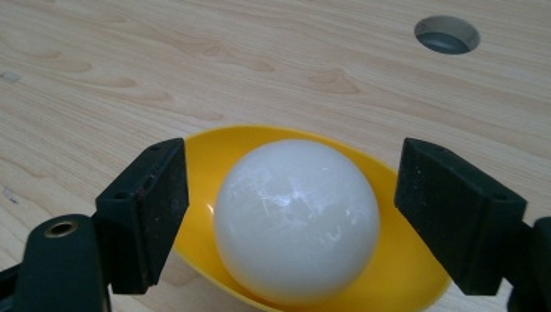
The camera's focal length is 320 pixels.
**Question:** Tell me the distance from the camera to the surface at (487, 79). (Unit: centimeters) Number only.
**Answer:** 23.9

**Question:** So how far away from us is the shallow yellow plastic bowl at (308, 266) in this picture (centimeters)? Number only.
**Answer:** 11.3

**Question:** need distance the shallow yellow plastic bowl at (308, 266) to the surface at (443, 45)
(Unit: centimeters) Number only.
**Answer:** 24.8

